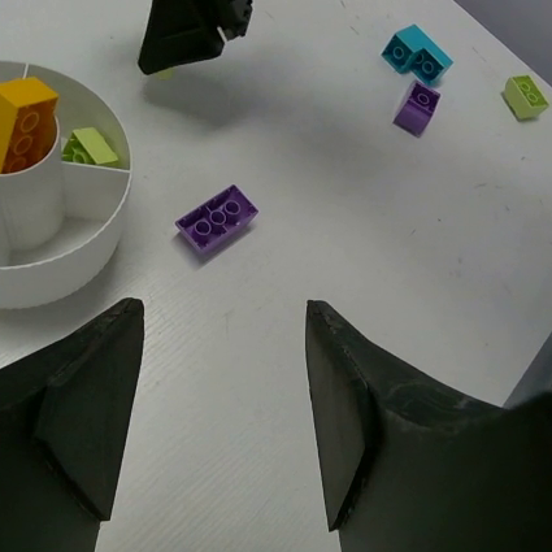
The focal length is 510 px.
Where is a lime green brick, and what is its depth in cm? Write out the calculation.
Position in the image: (526, 100)
Edges: (512, 78), (536, 117)
Span in pixels = √((536 − 512)² + (117 − 78)²) = 46 px
Physical span ≈ 5.3 cm
Depth = focal length × physical span / span in pixels = 510 × 5.3 / 46 = 58.8 cm
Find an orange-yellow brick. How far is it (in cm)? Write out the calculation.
Position in the image: (18, 133)
Edges: (8, 172), (29, 78)
Span in pixels = √((29 − 8)² + (172 − 78)²) = 96 px
Physical span ≈ 5.4 cm
Depth = focal length × physical span / span in pixels = 510 × 5.4 / 96 = 28.7 cm
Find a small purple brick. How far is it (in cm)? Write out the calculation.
Position in the image: (217, 220)
Edges: (188, 239), (248, 200)
Span in pixels = √((248 − 188)² + (239 − 200)²) = 72 px
Physical span ≈ 6.1 cm
Depth = focal length × physical span / span in pixels = 510 × 6.1 / 72 = 43.2 cm
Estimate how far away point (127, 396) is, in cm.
12.9
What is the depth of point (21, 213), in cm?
30.8
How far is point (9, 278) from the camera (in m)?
0.285
